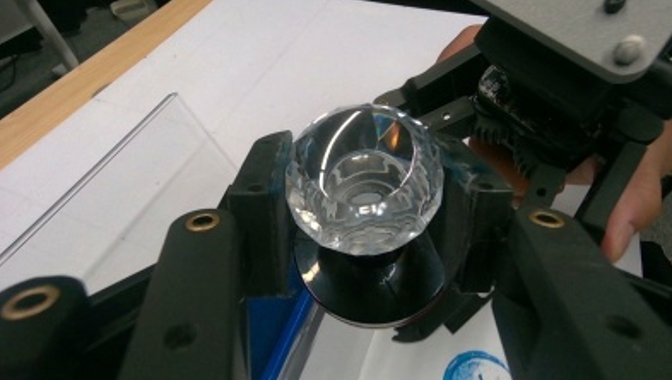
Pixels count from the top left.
The distance from the camera to the spot at (x=488, y=240) is 8 cm.
The depth at the crystal knob at pixel (x=365, y=180) is 10 cm.
The z-distance from the camera to the spot at (x=36, y=53) is 163 cm.
